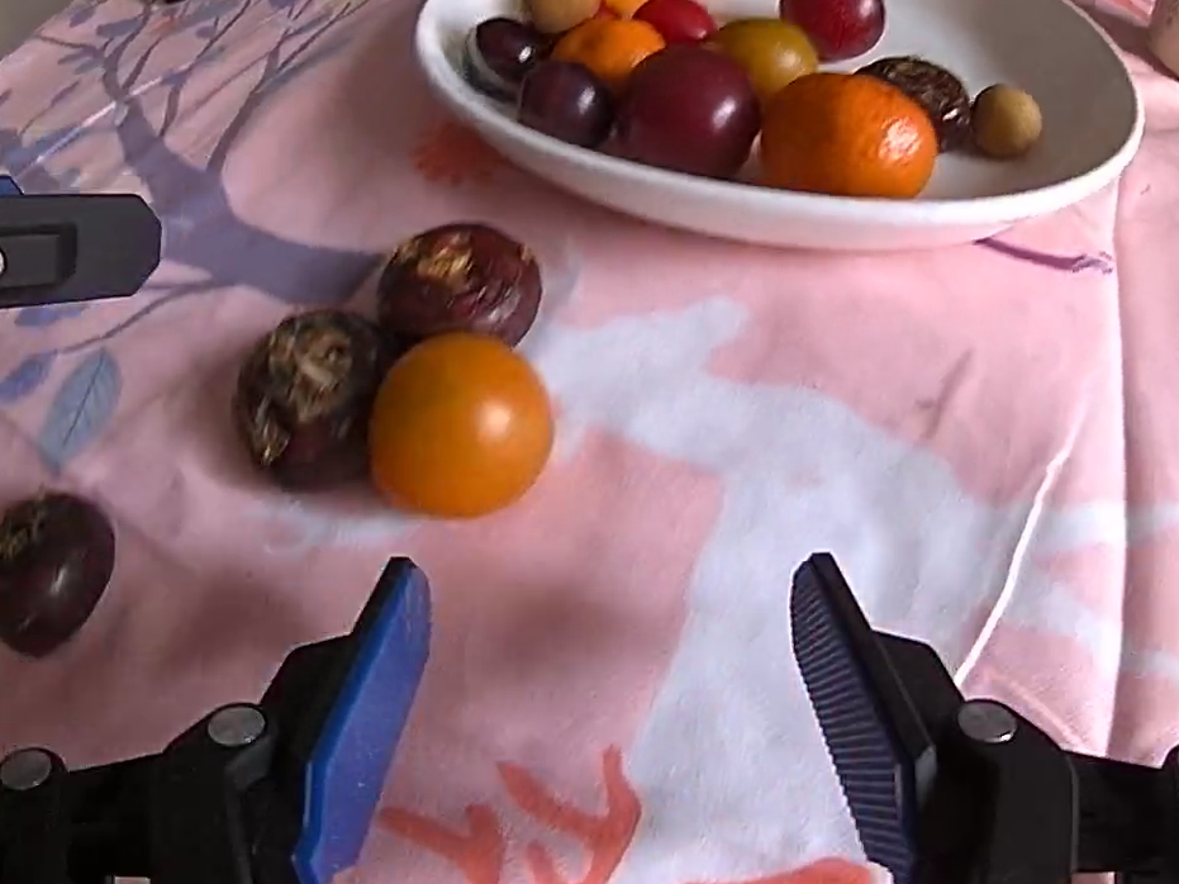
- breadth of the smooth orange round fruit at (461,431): 0.04 meters
